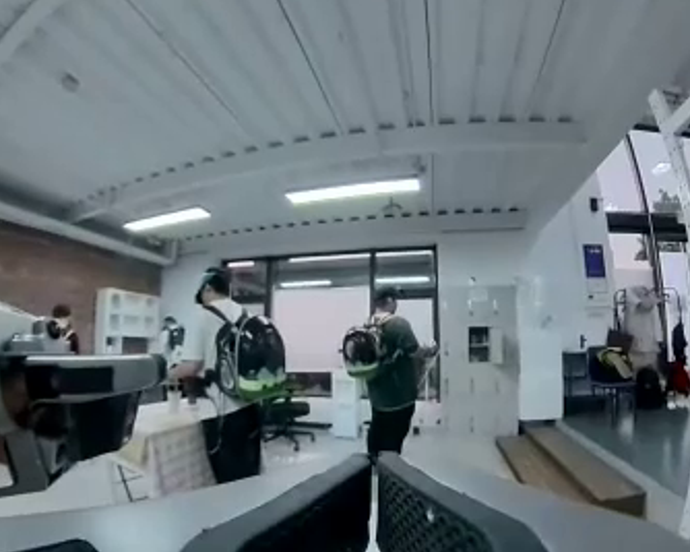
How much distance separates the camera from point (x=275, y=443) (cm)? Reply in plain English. Point (x=275, y=443) lies at roughly 336.3 centimetres from the camera.
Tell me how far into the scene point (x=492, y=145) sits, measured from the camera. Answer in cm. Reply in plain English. The z-distance from the camera to point (x=492, y=145) is 219.7 centimetres.
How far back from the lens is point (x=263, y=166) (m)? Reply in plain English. Measured from the camera, point (x=263, y=166) is 2.672 metres away.
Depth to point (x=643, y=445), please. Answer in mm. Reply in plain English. The distance between the lens and point (x=643, y=445) is 1704 millimetres.
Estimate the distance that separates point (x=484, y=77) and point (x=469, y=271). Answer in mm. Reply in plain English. Taking depth into account, point (x=484, y=77) and point (x=469, y=271) are 2606 millimetres apart.
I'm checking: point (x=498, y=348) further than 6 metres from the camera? no
